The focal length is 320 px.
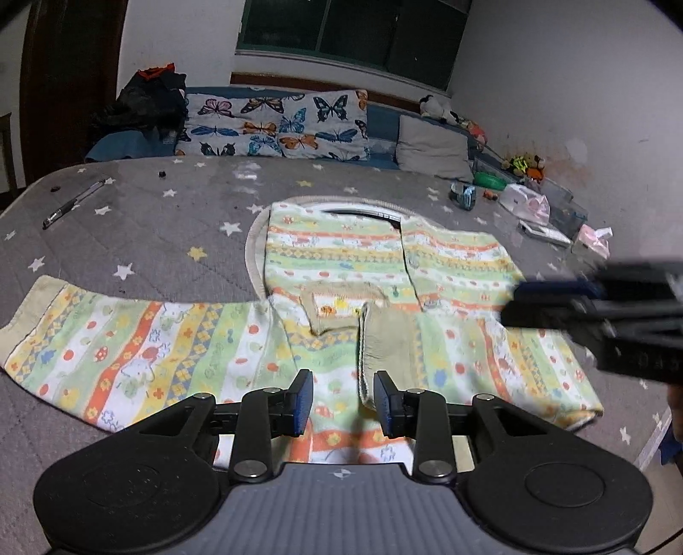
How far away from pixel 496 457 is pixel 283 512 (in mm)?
47

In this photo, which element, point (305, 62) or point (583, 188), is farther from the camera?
point (305, 62)

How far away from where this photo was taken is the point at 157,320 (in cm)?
20.5

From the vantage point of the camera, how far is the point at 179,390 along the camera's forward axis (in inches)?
6.72

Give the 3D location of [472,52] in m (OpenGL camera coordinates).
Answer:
(1.239, 2.381, -2.164)

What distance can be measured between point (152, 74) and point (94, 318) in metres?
1.818

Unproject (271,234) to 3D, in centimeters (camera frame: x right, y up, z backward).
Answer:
(-7.9, 7.2, -33.7)

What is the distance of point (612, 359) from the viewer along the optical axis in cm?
9.2

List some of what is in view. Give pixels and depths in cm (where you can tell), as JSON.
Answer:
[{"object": "butterfly cushion", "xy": [278, 124], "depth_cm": 162.8}, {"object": "pen", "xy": [69, 205]}, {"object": "phone", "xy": [542, 233], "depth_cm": 56.4}, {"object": "beige cuff", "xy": [384, 337], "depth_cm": 23.0}, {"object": "grey star-patterned table", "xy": [171, 231], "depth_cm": 30.7}]

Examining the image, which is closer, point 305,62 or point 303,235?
point 303,235

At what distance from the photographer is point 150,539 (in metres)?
0.033

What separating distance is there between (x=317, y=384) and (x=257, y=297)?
4.05 inches

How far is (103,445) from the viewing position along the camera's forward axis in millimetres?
55

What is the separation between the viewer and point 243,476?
0.057 m

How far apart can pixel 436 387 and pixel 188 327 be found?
0.178 metres

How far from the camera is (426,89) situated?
2.458 meters

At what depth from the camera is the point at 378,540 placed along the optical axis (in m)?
0.041

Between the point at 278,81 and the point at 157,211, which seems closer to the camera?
the point at 157,211
